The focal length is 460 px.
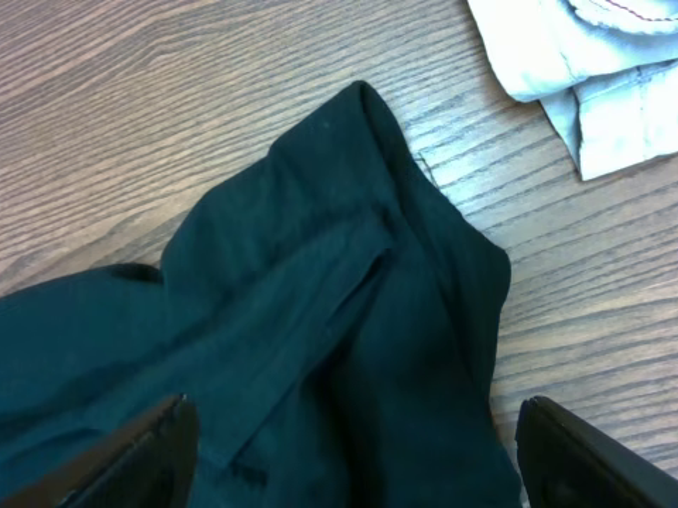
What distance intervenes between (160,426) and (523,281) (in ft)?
0.610

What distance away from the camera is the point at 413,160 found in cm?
22.7

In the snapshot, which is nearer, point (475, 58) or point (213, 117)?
point (475, 58)

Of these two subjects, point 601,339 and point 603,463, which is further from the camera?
point 601,339

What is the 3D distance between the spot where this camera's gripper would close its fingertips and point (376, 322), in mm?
128

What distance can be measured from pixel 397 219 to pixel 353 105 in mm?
60

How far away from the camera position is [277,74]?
248mm

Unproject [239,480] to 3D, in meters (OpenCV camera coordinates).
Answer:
(-0.051, 0.118, 0.239)

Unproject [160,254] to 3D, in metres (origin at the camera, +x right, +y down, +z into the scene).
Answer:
(-0.100, 0.000, 0.262)

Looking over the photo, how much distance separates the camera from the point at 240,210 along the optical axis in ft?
0.783

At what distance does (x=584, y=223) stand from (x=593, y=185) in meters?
0.019

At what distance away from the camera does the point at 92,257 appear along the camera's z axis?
271 mm

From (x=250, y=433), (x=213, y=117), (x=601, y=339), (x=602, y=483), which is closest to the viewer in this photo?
(x=602, y=483)

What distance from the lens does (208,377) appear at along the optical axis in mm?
244

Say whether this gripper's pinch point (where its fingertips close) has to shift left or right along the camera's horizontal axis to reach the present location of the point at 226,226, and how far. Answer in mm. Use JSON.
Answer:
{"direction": "left", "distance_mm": 61}

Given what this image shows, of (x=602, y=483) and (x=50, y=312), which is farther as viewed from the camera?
(x=50, y=312)

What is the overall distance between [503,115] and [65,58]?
10.01 inches

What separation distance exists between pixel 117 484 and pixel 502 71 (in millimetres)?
198

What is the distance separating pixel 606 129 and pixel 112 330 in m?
0.266

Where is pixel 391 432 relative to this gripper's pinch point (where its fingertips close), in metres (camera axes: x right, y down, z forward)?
(0.022, 0.051, 0.123)

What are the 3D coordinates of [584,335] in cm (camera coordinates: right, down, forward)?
(11.7, 3.9, 21.4)

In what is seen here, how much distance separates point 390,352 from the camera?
0.722 ft

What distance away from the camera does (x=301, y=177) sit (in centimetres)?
23.2

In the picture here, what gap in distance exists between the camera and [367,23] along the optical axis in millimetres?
237

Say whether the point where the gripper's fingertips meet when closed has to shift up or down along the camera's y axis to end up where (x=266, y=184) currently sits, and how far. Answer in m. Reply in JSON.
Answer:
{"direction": "up", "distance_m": 0.070}

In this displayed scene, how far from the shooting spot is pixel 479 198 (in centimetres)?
22.4

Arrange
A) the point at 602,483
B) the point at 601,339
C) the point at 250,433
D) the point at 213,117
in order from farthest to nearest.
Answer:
the point at 213,117 → the point at 250,433 → the point at 601,339 → the point at 602,483
